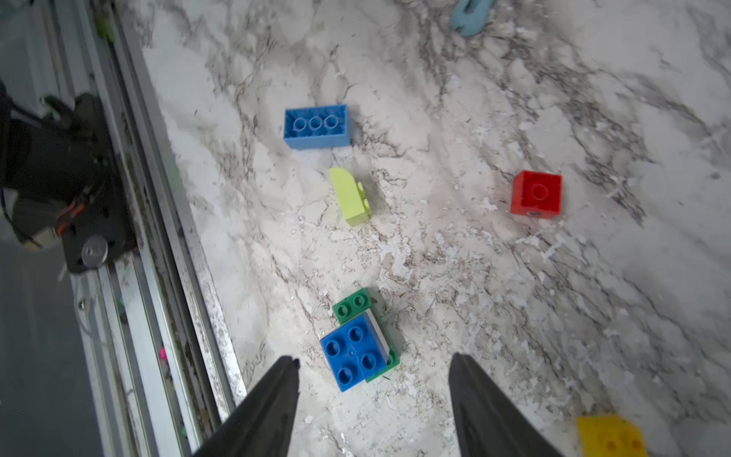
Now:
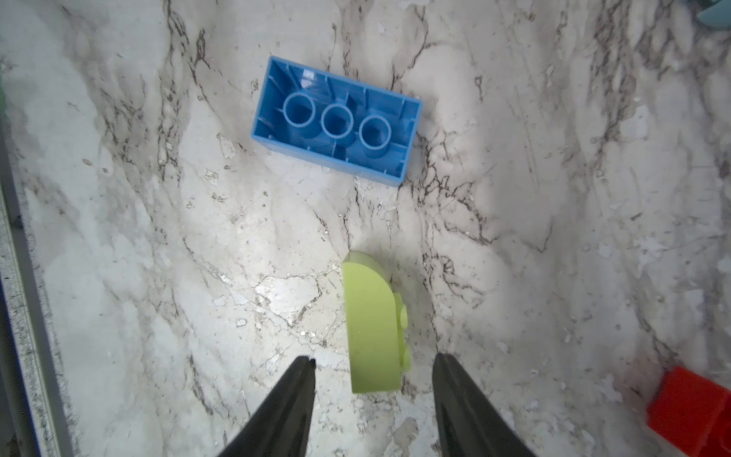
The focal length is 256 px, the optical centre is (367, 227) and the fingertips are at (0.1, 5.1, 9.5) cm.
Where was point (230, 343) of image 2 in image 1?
[290, 243]
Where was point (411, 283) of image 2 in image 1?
[368, 184]
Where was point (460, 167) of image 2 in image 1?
[378, 128]
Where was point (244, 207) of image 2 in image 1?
[285, 179]
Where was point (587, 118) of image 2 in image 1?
[429, 88]
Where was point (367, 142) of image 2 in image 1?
[329, 125]
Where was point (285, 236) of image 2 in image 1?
[306, 186]
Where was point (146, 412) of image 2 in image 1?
[255, 292]
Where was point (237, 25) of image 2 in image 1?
[268, 107]
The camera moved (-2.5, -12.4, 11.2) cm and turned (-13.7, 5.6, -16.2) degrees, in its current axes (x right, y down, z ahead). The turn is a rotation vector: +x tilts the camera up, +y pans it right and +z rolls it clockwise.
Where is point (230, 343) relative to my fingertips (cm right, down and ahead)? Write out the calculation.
In image 1: (290, 243)
Lens distortion: small
With the camera's turn undone = (290, 243) rotated by (13.7, -5.6, 16.2) degrees = (267, 154)
Disparity in y = 154 − 343 = -189 px
Pixels from centre = 154 − 227 = -73 px
Depth = (focal length × move down − pixels from centre × move ahead) ÷ disparity = (256 × (-12.4) − (-73) × 11.2) ÷ (-189) = (-3174.4 − (-817.6)) ÷ (-189) = -2356.8 ÷ (-189) = 12.5 cm
Right of the camera ≈ -6.8 cm
Down from the camera ≈ 5.3 cm
From the fingertips = (right, down, depth) − fingertips = (-6.8, 5.3, 12.5) − (0.1, 5.1, 9.5) = (-6.9, 0.2, 3.0) cm
Between the fingers? no
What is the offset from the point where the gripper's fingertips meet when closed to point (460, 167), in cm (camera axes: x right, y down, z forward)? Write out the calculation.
In image 1: (378, 128)
Lens distortion: small, but non-square pixels can throw off triangulation
Estimated depth ≈ 12.7 cm
Right of the camera ≈ 4.6 cm
Down from the camera ≈ -2.8 cm
From the fingertips = (right, down, depth) − fingertips = (4.6, -2.8, 12.7) − (0.1, 5.1, 9.5) = (4.5, -7.9, 3.2) cm
Between the fingers? no
